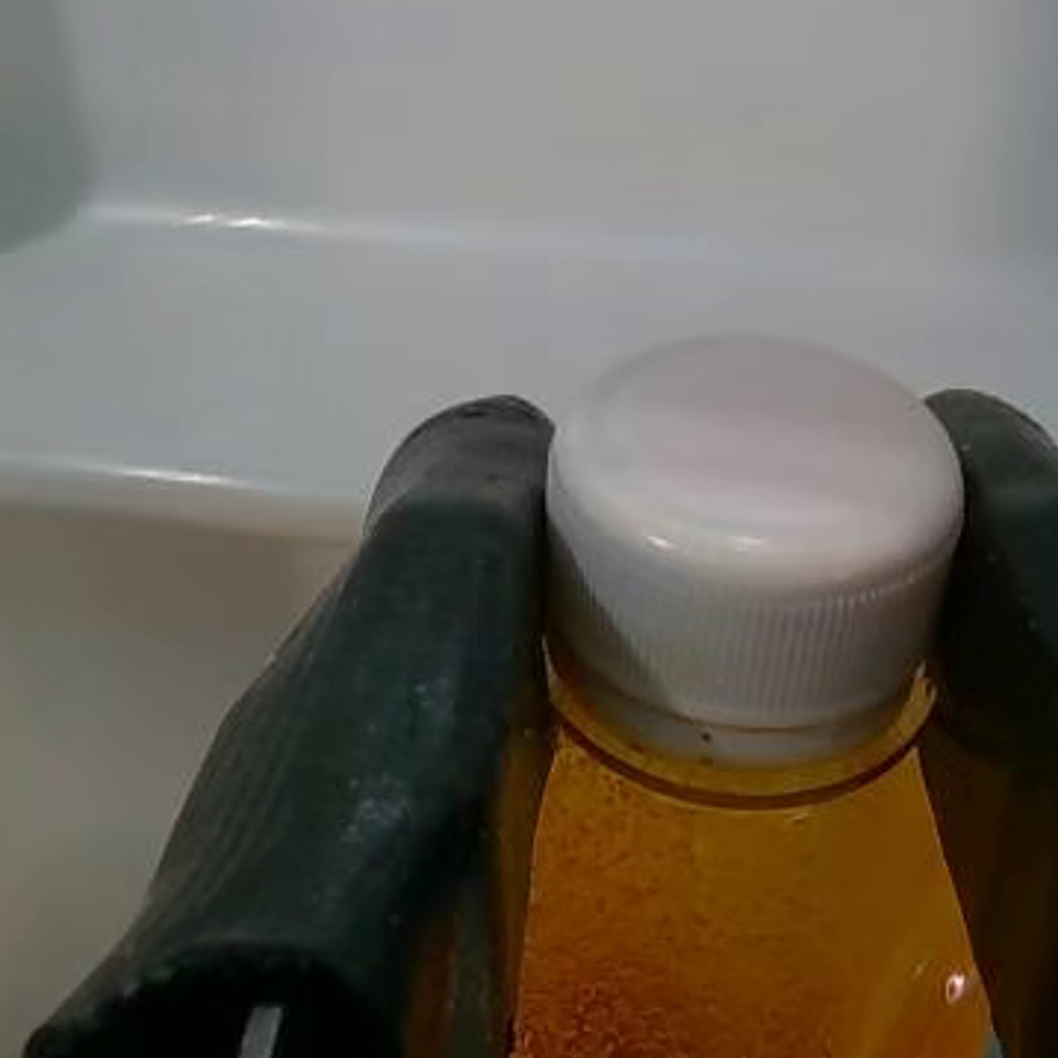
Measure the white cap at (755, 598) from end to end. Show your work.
True span: about 3.2 cm
Edge pixels: (755, 340), (755, 764)
Span in the image = 764 - 340 = 424 px
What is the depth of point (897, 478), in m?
0.078
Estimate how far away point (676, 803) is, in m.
0.080
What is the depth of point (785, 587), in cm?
7.0
